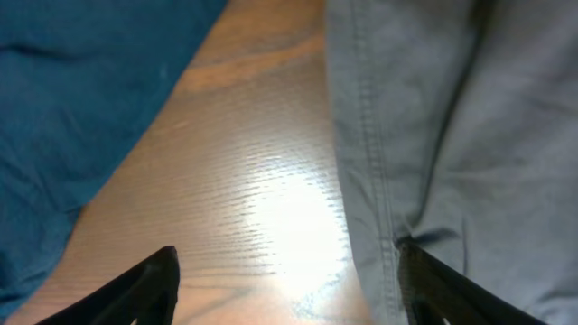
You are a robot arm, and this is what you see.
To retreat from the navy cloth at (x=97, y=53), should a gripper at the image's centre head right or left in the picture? right
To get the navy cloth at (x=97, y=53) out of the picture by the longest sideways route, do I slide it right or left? right
